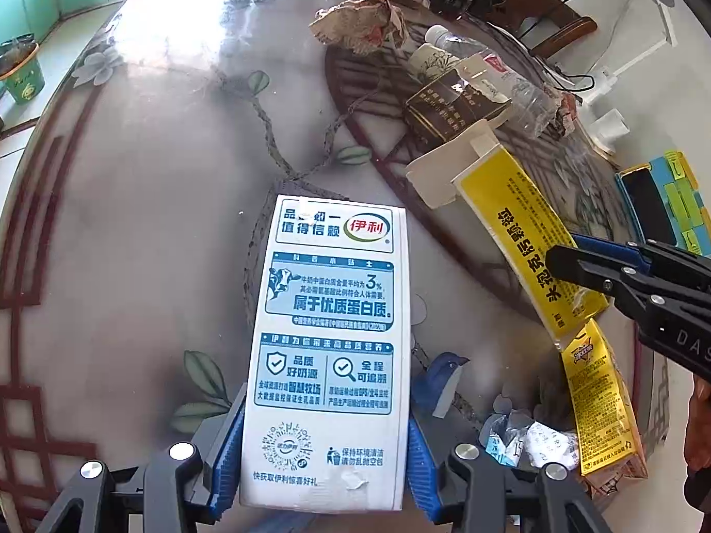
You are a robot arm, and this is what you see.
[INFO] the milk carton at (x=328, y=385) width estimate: 4.9 cm
